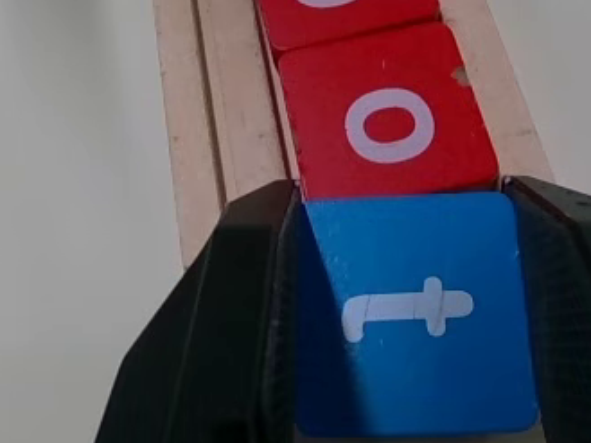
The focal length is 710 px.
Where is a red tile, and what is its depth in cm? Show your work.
Pixel: (387, 122)
Edge pixels: (295, 136), (475, 101)
Size in the image = √((475 - 295)² + (136 - 101)²) = 183 px
Real size ≈ 2.8 cm
Distance from the camera = focal length × real size / size in the image = 710 × 2.8 / 183 = 10.9 cm
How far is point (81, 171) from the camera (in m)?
0.12
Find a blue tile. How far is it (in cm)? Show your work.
Pixel: (410, 289)
Edge pixels: (407, 197), (417, 434)
Size in the image = √((417 - 407)² + (434 - 197)²) = 237 px
Real size ≈ 3.0 cm
Distance from the camera = focal length × real size / size in the image = 710 × 3.0 / 237 = 9.0 cm
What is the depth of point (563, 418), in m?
0.08
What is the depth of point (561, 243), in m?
0.08
